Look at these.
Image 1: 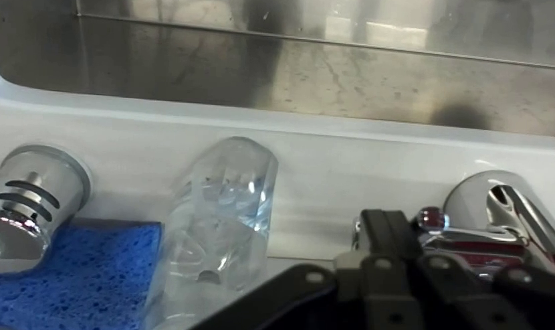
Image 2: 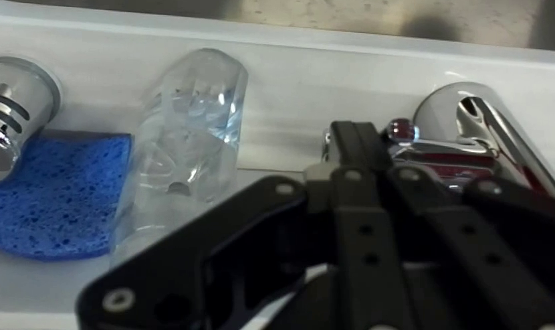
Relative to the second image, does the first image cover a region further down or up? up
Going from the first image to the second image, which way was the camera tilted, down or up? down
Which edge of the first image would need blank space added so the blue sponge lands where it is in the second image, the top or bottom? bottom
